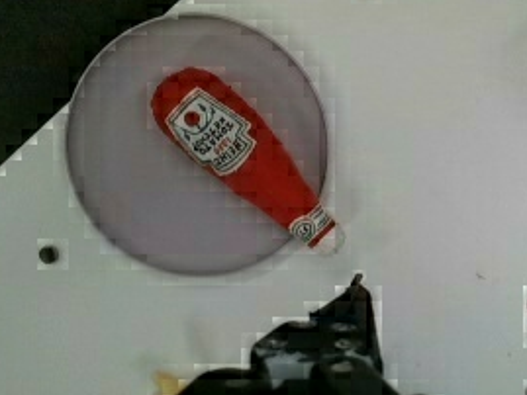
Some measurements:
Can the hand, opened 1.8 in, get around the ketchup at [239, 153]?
Nope
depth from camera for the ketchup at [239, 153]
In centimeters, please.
About 52.9 cm from the camera.
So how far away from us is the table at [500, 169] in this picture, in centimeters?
Roughly 58.2 cm from the viewpoint.
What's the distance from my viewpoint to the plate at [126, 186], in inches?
The depth is 22.0 in.
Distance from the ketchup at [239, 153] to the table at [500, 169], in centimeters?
Approximately 24.8 cm.
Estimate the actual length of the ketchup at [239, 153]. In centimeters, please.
close to 21.6 cm
